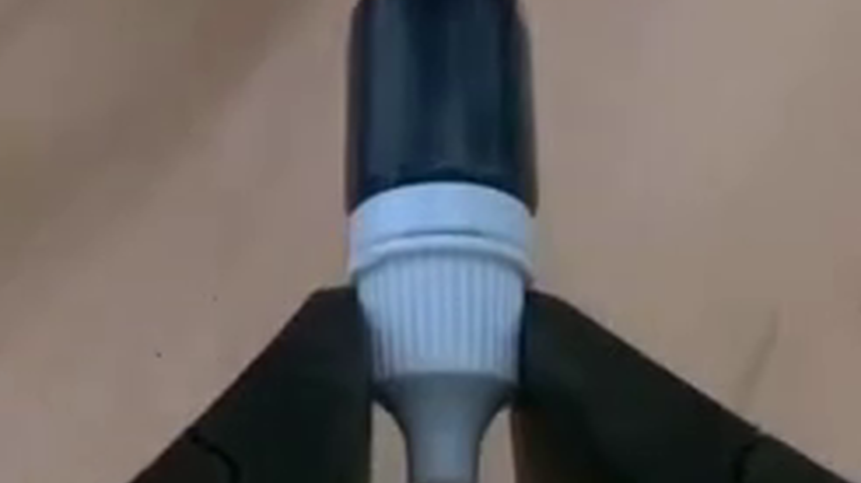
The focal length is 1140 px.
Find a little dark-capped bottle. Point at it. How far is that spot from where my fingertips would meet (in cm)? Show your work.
Where the fingertips would meet: at (443, 355), depth ~ 11.0 cm
Little dark-capped bottle: at (442, 103), depth ~ 11.1 cm
Ahead = object depth - fingertip depth = 11.1 - 11.0 = 0.1 cm
Right of the fingertips ~ 0.0 cm
Down from the fingertips ~ -2.4 cm
Total distance = sqrt(ahead**2 + right**2 + down**2) = sqrt(0.1**2 + 0.0**2 + (-2.4)**2) = 2.4 cm
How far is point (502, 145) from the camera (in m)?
0.110
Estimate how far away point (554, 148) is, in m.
0.174
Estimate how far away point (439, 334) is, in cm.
10.0
